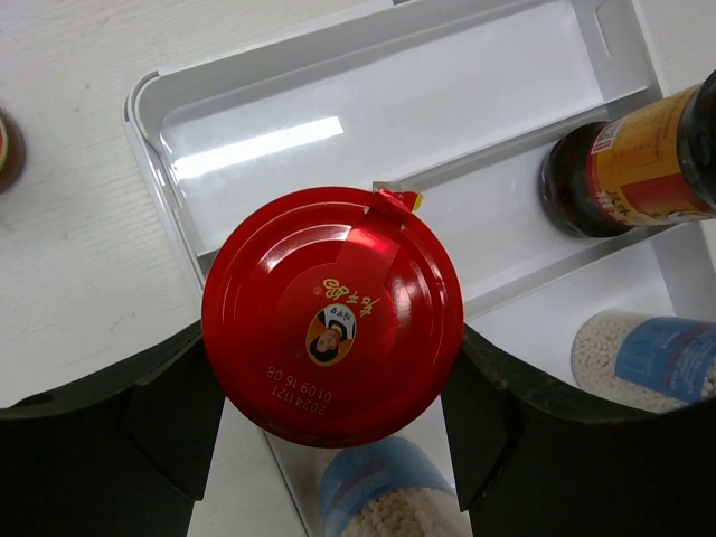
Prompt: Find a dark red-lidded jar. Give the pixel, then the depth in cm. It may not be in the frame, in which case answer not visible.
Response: x=333, y=317, 10.7 centimetres

